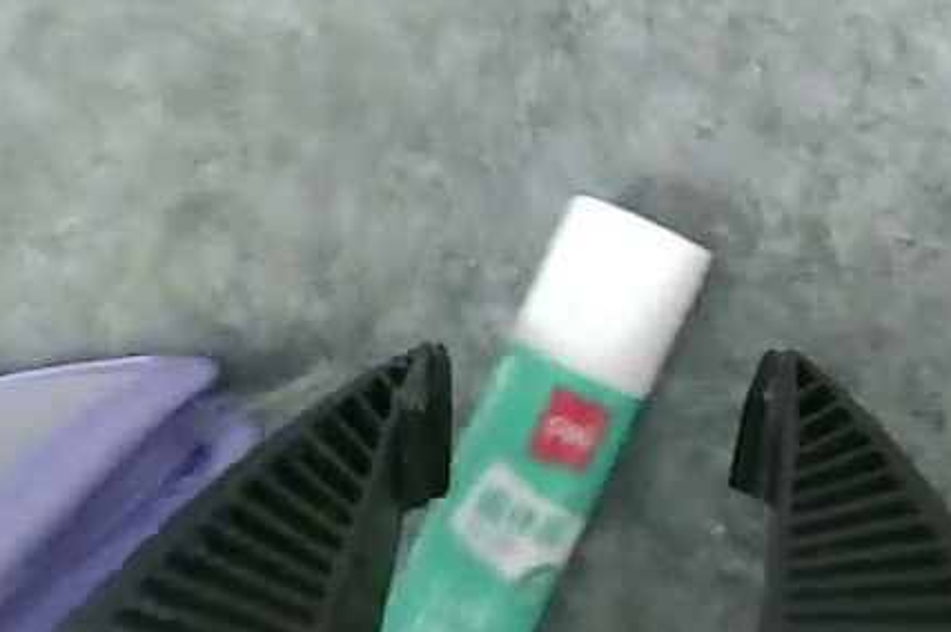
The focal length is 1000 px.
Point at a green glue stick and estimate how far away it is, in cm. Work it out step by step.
Location: (611, 297)
Endpoints: (455, 460), (586, 522)
Span in the image = sqrt((586 - 455)^2 + (522 - 460)^2) = 145 px
Physical span ≈ 1.9 cm
Distance from the camera = focal length * physical span / span in the image = 1000 * 1.9 / 145 = 13.1 cm
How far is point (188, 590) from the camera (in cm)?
8.6
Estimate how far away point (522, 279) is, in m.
0.15
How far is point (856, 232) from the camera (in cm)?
14.0
